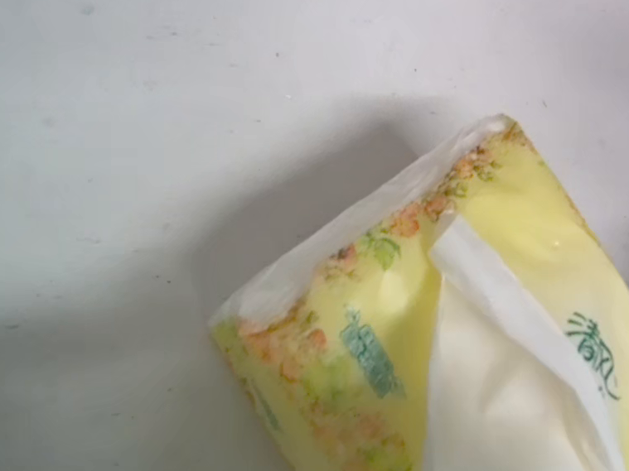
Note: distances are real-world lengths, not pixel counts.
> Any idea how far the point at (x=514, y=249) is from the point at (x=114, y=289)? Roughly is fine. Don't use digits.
four inches
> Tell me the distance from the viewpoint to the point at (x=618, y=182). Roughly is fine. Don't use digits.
nine inches
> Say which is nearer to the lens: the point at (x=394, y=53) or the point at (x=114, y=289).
the point at (x=114, y=289)
